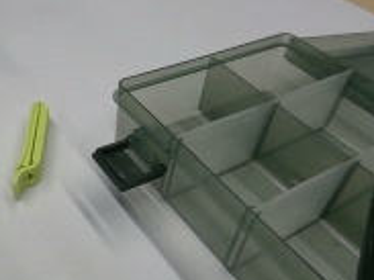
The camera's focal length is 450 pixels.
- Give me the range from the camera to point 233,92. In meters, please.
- 0.257 meters.
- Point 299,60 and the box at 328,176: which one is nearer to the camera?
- The box at 328,176.
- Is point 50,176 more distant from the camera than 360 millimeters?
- No.
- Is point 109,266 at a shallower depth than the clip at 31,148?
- Yes.
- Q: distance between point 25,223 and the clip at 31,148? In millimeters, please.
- 42 millimeters.
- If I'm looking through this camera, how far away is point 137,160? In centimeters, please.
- 21.0 centimeters.
